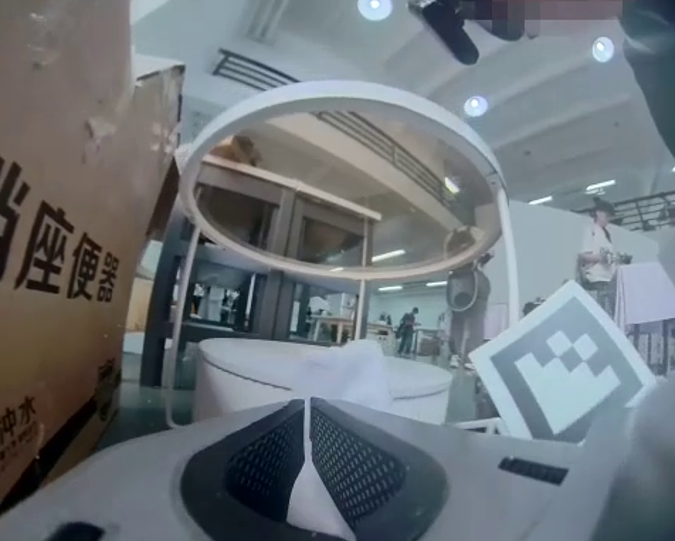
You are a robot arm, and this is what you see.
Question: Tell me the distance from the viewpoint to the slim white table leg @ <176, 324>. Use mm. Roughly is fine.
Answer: 326 millimetres.

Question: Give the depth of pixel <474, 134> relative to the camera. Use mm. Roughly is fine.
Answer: 186 millimetres.

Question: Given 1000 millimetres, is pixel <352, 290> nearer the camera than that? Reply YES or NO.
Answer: YES.

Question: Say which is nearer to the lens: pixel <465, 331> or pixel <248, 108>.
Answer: Pixel <248, 108>.

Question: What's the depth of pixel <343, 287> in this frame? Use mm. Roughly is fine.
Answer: 834 millimetres.

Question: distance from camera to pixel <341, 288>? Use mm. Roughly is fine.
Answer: 837 millimetres.

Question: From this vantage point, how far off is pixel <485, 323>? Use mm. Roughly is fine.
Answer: 2013 millimetres.

